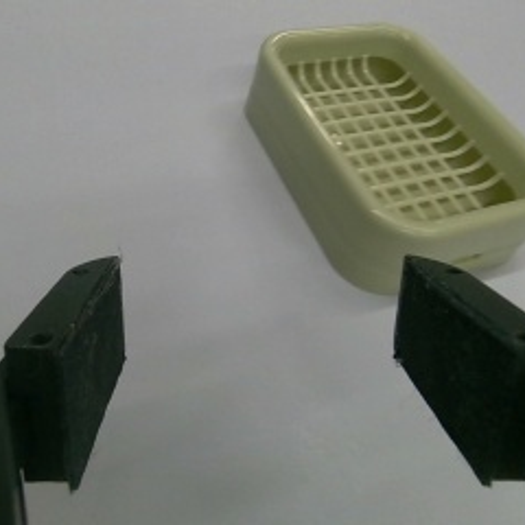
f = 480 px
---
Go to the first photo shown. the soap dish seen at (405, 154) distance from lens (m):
0.199
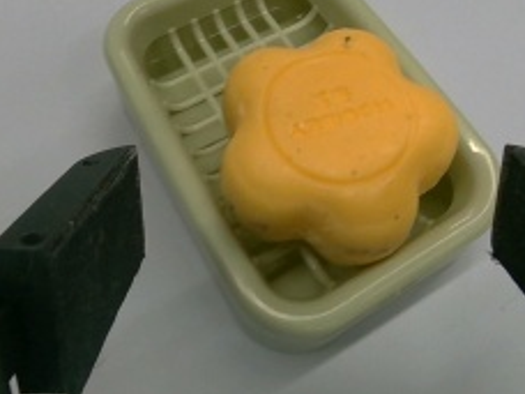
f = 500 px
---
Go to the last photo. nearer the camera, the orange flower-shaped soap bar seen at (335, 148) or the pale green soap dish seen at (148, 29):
orange flower-shaped soap bar
